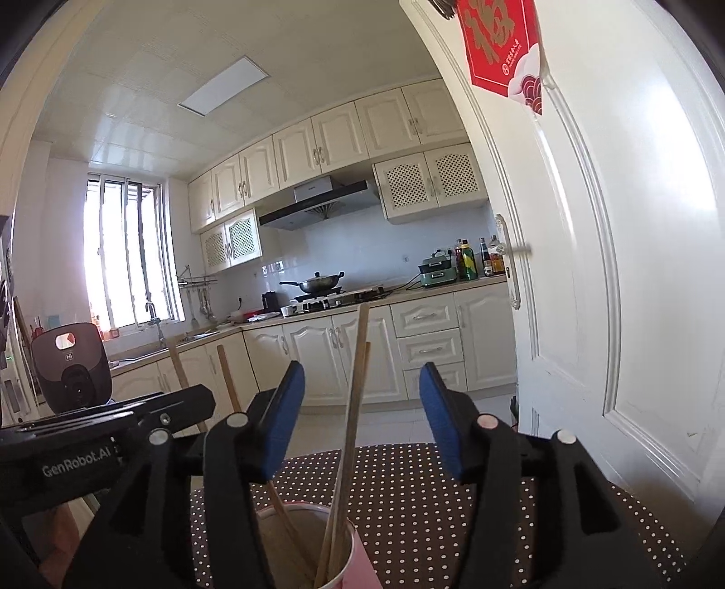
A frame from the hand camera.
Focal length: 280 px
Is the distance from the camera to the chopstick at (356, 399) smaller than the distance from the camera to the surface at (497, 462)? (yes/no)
no
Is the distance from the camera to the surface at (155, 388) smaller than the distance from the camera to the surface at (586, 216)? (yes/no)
no
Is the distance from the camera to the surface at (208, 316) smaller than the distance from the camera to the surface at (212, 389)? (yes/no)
no
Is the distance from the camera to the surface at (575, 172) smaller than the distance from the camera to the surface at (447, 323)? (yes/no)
yes
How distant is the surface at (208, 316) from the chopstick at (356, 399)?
roughly 259.1 centimetres
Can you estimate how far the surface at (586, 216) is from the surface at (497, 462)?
roughly 40.3 centimetres
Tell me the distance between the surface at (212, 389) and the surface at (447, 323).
roughly 156.6 centimetres
